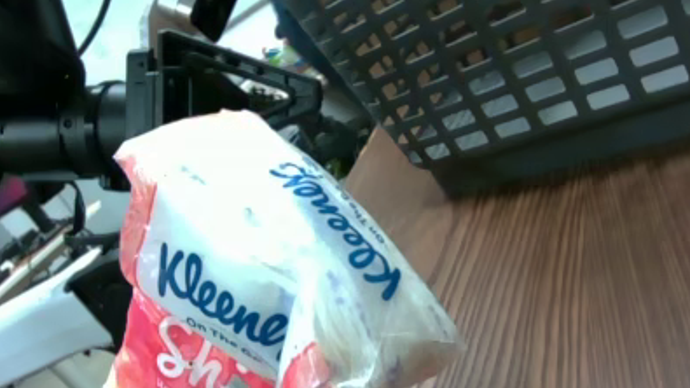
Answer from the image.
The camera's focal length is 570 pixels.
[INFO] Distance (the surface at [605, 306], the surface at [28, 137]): 344 mm
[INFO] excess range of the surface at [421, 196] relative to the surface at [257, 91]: 295 mm
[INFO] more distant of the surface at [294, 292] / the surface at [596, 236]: the surface at [596, 236]
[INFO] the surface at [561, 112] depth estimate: 442 mm
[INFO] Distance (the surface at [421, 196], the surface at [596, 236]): 218 mm
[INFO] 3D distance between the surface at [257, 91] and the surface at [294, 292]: 214 mm
